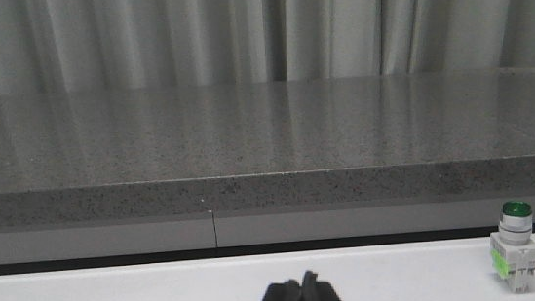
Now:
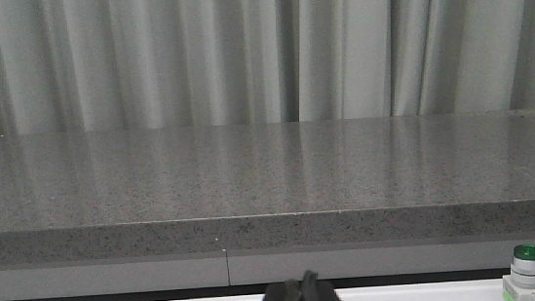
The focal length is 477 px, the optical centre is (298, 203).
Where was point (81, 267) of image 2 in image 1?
[63, 230]
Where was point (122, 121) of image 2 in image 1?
[103, 82]
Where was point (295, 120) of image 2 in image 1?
[282, 79]
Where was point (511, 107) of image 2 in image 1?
[501, 65]
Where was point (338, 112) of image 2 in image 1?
[326, 71]
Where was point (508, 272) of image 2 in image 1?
[496, 229]
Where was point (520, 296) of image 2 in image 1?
[508, 253]
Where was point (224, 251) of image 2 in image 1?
[210, 212]
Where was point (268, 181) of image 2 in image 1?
[254, 141]
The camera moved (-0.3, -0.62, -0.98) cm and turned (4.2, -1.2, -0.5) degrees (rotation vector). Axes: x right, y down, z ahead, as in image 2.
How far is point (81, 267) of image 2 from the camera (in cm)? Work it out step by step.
Match in image 1: (63, 230)
Lens distortion: small
Corrected for the turn = (63, 230) rotated by (-4.2, 1.2, 0.5) degrees = (73, 263)
Parallax in x = 73 - 81 = -8 px, too small to triangulate
Estimated depth ≈ 53.4 cm
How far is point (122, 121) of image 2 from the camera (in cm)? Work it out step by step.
Match in image 1: (103, 82)
Lens distortion: small
Corrected for the turn = (103, 82) rotated by (-4.2, 1.2, 0.5) degrees = (118, 118)
Parallax in x = 118 - 122 = -4 px, too small to triangulate
Estimated depth ≈ 117.0 cm
